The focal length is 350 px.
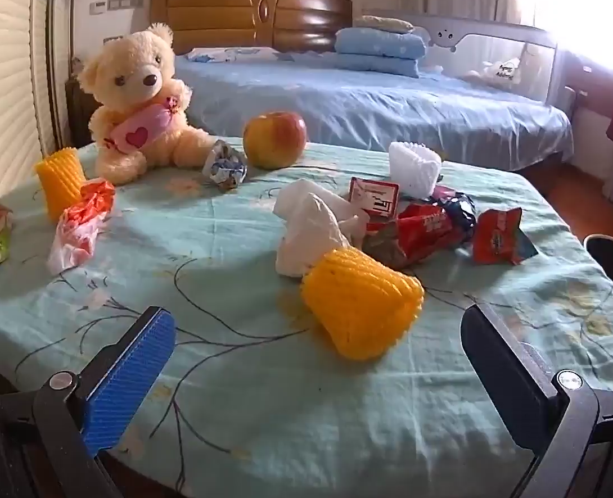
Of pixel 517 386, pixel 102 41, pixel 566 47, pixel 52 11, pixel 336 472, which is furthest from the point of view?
pixel 102 41

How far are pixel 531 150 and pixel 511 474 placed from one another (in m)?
1.405

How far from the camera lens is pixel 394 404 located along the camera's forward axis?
19.4 centimetres

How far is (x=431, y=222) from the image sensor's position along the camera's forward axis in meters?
0.279

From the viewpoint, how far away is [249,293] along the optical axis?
0.887 ft

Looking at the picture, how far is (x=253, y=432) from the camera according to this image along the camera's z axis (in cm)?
17.7

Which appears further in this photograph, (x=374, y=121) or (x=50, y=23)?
(x=50, y=23)

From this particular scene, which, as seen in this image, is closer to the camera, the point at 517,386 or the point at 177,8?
the point at 517,386

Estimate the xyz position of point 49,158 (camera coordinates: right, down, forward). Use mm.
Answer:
(-295, -92, 307)

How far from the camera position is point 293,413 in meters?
0.189

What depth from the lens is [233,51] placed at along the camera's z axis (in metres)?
2.001

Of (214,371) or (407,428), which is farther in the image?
(214,371)

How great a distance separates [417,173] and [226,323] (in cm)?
27.8

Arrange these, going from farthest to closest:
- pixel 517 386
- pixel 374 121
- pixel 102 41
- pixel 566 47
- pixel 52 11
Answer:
pixel 102 41, pixel 566 47, pixel 52 11, pixel 374 121, pixel 517 386

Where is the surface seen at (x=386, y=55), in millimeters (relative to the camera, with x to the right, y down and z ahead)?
(444, -1070, 1685)

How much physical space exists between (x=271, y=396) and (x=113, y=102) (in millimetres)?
401

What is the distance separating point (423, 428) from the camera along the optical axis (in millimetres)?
178

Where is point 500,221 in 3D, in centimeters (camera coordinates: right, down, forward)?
(19.8, -2.4, 31.6)

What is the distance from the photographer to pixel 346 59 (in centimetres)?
174.4

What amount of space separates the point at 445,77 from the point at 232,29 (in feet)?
5.176

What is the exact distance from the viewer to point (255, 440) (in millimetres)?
173

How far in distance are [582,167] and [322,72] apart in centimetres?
215.9
